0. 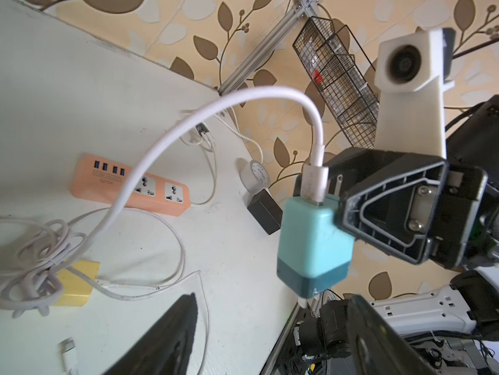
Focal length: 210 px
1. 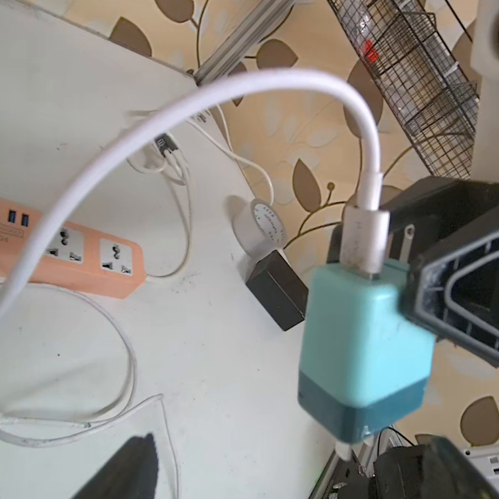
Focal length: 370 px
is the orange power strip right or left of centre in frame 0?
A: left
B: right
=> A
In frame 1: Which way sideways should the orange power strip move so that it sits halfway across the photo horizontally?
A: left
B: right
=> B
